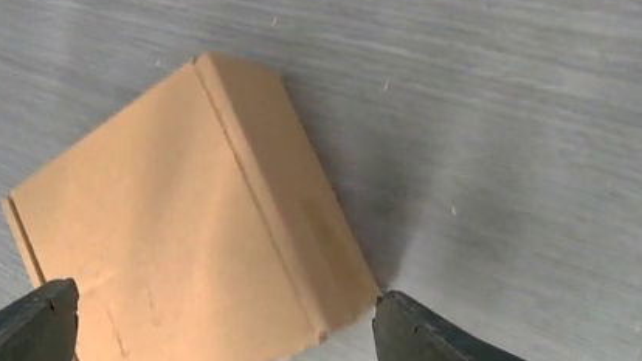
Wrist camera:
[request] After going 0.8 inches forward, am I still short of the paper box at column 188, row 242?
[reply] Yep.
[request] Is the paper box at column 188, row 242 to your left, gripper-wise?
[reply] Yep.
